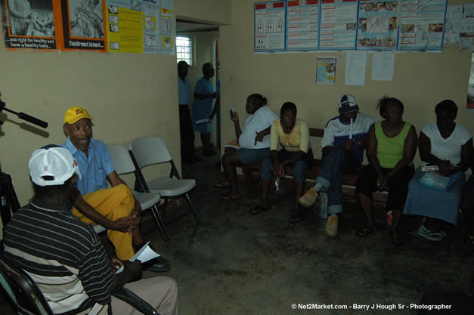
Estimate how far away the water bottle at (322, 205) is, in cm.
417.6
